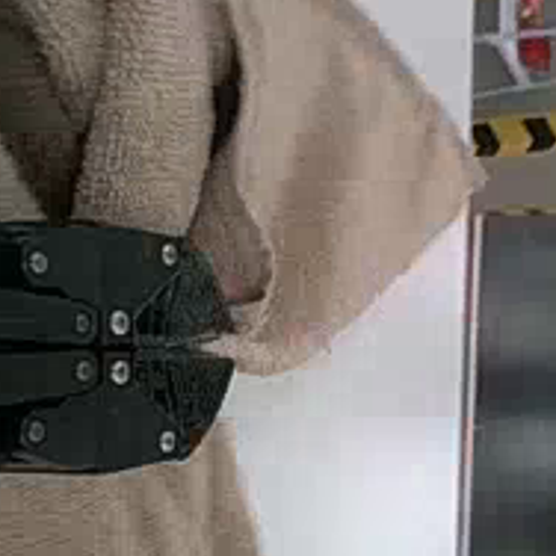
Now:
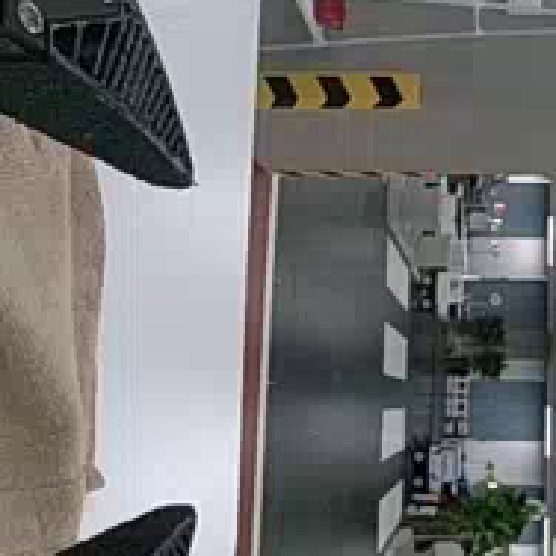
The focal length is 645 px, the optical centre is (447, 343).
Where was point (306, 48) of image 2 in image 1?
[510, 92]
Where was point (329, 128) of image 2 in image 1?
[534, 171]
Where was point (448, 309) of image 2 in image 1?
out of view
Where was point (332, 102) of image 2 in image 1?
[538, 144]
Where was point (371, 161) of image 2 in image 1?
out of view
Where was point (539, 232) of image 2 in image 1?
out of view
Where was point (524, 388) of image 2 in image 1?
out of view
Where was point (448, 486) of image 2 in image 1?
out of view
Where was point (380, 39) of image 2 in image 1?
out of view
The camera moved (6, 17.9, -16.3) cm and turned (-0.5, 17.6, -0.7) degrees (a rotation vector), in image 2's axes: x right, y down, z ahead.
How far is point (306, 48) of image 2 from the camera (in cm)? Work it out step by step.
Match in image 1: (510, 92)
Lens distortion: small
Corrected for the turn = (510, 92) rotated by (0.5, -17.6, 0.7) degrees = (313, 81)
Parallax in y = 81 - 48 = 33 px
Pixels from centre = 81 - 343 = -262 px
Depth = (focal length · move down - pixels from centre · move ahead) / parallax = (645 · 17.9 - (-262) · (-16.3)) / 33 = (11545.5 - 4270.6) / 33 = 7274.9 / 33 = 220.5 cm
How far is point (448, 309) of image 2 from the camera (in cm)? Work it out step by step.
Match in image 1: out of view, so can't triangulate
Depth by eye ≈ 941.5 cm
